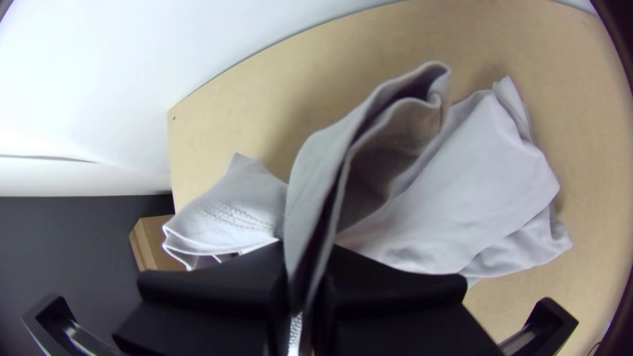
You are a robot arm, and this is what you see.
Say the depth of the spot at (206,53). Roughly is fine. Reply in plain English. That's 28 cm.
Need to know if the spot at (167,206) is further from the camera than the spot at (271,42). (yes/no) yes
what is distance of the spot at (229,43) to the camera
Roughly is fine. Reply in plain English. Its depth is about 28 cm.
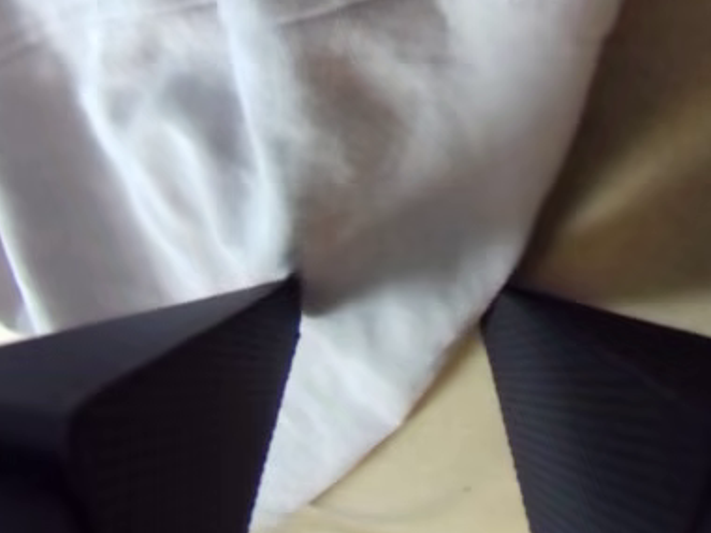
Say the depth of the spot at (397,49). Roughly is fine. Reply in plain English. That's 8 cm.
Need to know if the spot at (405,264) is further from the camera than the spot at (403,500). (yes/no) no
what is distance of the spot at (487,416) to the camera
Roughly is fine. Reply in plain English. Its depth is about 14 cm.
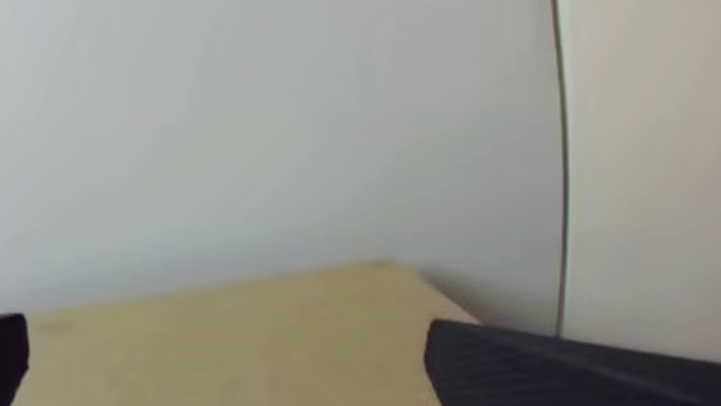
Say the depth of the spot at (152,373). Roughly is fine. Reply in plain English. That's 41 cm.
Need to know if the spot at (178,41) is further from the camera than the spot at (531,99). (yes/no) no
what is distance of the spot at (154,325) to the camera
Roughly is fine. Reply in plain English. Its depth is about 48 cm.
